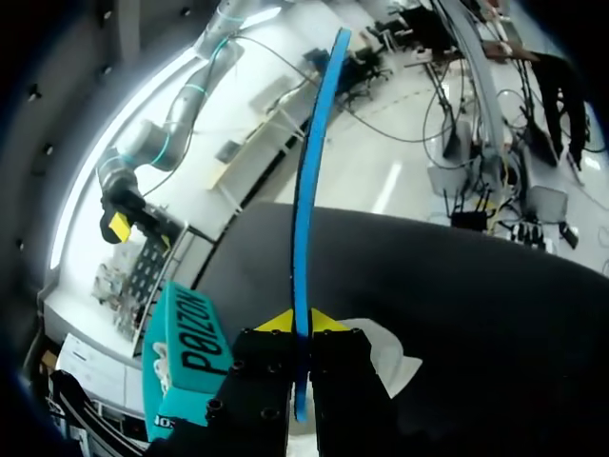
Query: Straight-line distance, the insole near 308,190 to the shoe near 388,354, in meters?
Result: 0.15
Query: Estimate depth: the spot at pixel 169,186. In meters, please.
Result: 2.29
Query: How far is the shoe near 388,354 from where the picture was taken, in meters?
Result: 0.14
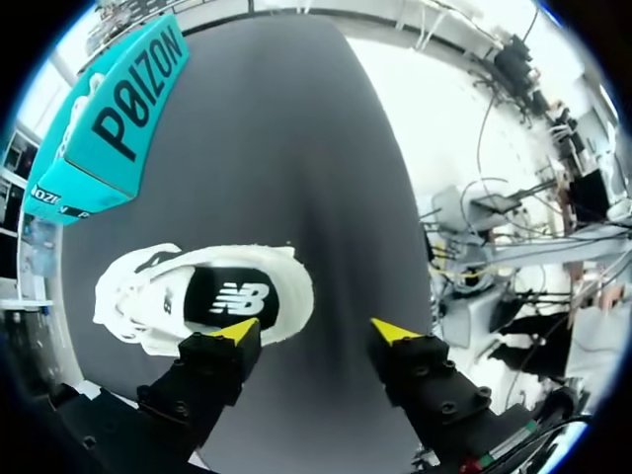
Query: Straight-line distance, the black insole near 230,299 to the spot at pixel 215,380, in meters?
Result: 0.13
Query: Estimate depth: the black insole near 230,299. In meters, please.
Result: 0.18
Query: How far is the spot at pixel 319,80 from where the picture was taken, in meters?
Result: 0.28
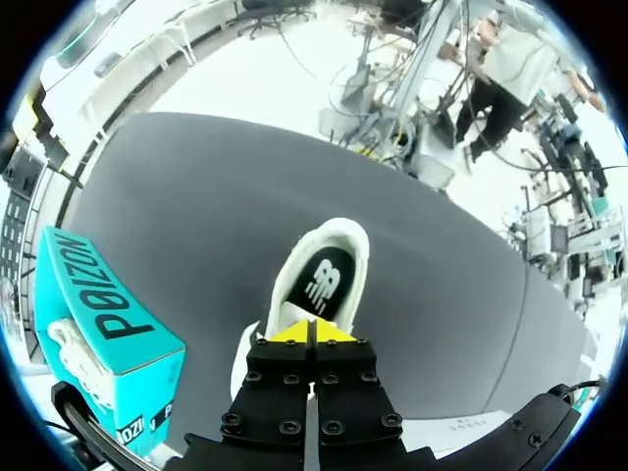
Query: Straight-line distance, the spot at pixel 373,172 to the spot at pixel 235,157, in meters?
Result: 0.24
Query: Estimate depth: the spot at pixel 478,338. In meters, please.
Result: 0.26
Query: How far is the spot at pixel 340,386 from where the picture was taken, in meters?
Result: 0.06
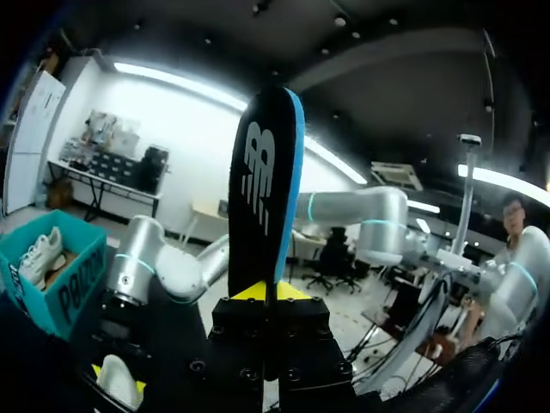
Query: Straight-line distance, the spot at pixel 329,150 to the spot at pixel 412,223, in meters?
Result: 4.27
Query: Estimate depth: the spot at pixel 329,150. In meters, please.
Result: 3.37
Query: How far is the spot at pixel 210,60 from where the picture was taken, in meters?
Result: 2.06
